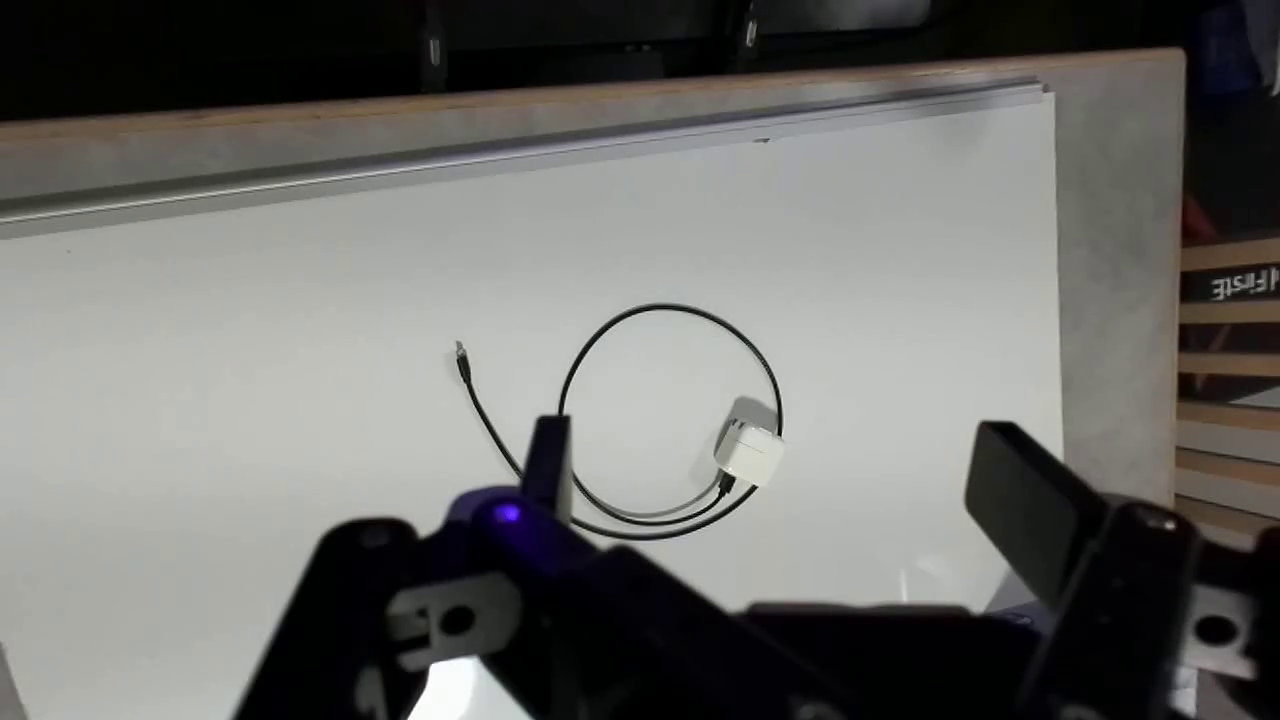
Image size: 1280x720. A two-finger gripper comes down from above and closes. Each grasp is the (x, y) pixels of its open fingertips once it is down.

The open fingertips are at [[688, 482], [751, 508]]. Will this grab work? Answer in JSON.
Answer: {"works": false, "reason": "misses"}

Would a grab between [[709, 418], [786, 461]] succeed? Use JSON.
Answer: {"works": true}

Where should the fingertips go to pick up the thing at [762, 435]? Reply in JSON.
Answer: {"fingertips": [[725, 405], [767, 487]]}

